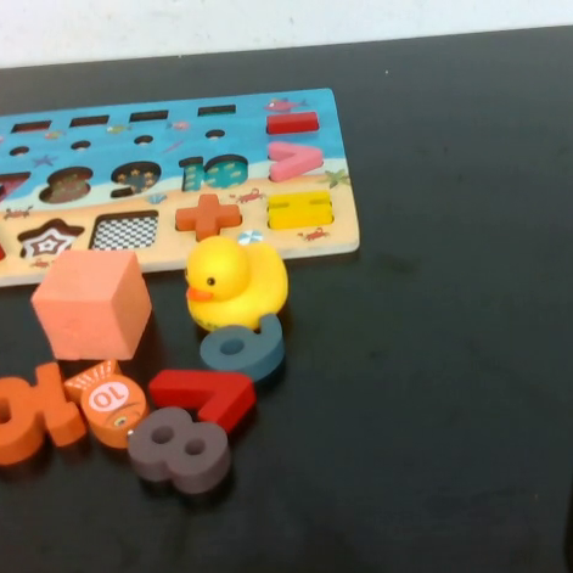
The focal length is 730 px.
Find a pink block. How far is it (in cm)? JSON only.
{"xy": [93, 301], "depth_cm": 28.2}
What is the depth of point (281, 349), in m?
0.294
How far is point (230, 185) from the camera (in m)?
0.396
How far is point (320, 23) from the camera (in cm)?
53.6
